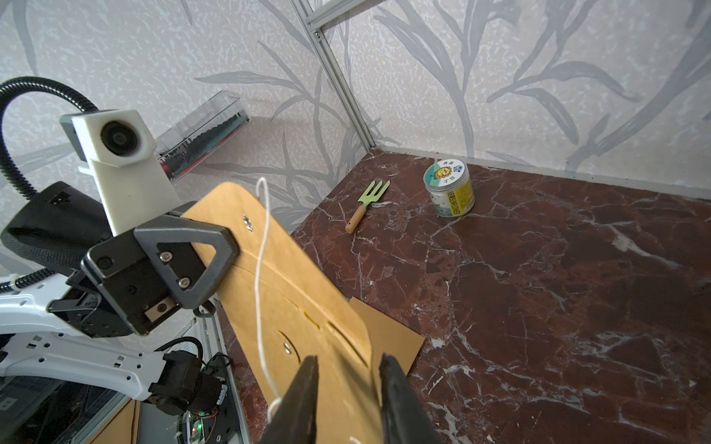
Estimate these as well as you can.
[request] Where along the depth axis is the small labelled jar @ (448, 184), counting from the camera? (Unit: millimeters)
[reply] 476 mm
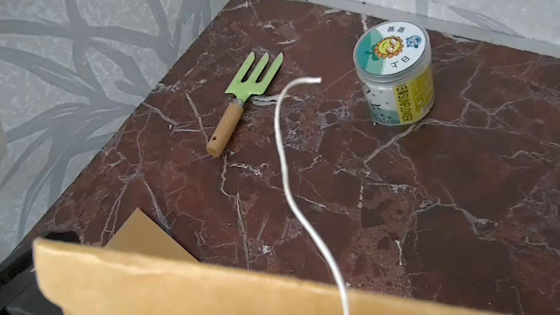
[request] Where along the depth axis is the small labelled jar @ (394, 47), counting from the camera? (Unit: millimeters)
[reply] 476 mm
